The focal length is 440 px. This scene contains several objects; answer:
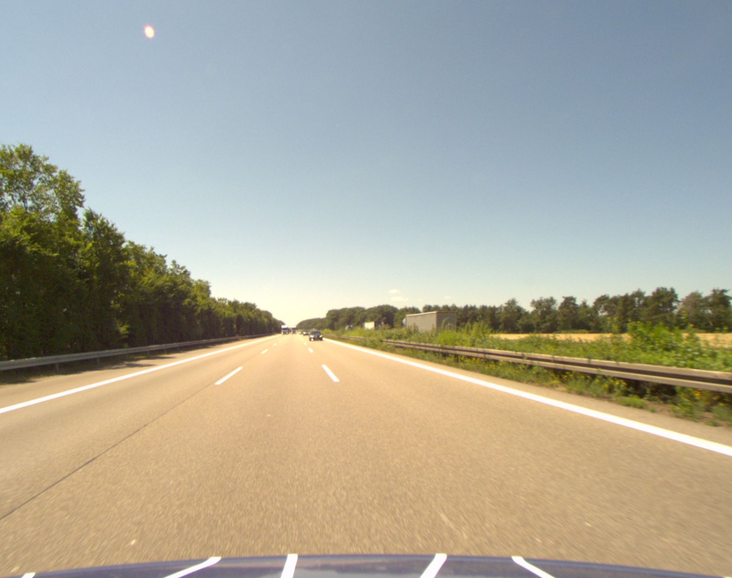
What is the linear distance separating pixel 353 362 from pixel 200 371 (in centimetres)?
700

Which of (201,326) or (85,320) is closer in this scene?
(85,320)

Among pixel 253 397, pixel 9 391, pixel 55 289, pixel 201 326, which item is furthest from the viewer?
pixel 201 326

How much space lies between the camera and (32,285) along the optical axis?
17.8 m

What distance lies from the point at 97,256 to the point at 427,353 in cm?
2167

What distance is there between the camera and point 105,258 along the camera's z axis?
2603 cm

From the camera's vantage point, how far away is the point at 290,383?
1291 cm

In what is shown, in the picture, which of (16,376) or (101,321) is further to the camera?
(101,321)

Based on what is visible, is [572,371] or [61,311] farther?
[61,311]

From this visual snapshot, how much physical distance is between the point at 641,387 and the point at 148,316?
3502 cm

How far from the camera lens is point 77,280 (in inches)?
854

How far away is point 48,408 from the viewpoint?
8.79 meters

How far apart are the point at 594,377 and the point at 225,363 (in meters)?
16.2

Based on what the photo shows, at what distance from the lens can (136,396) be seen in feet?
34.5

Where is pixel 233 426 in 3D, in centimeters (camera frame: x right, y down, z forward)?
(-235, 240, 719)

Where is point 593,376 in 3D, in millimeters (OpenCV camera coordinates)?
(4692, 1928, 10184)

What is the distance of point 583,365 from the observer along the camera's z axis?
10396mm

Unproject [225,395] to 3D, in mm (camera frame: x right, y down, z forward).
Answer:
(-3715, 2747, 10704)

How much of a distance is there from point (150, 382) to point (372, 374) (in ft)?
24.8

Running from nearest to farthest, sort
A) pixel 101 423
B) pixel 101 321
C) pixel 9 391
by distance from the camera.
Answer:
1. pixel 101 423
2. pixel 9 391
3. pixel 101 321

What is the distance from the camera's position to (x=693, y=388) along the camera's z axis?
7.91 m

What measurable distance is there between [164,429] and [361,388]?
5969 millimetres

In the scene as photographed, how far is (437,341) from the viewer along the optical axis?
19.6 m
